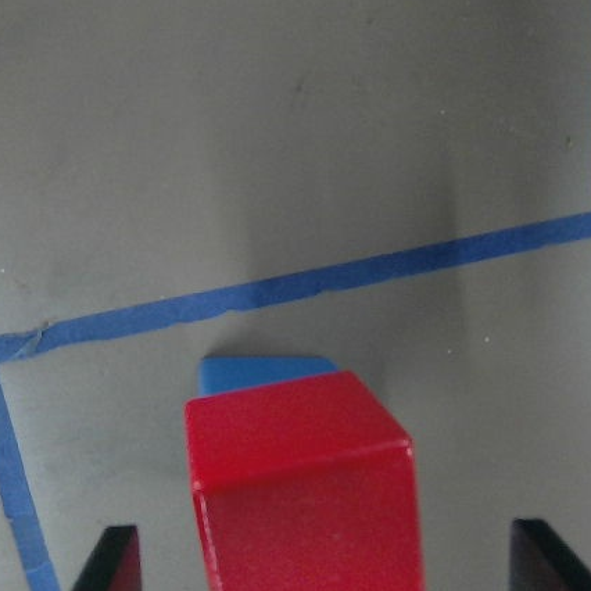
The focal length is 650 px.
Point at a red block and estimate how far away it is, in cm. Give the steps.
Pixel: (303, 469)
Edge pixels: (200, 531), (414, 491)
Apparent size = √((414 − 200)² + (531 − 491)²) = 218 px
Real size ≈ 4.8 cm
Distance = focal length × real size ÷ apparent size = 650 × 4.8 ÷ 218 = 14.3 cm
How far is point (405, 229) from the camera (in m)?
0.231
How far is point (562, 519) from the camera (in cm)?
27.3
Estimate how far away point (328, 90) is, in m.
0.216
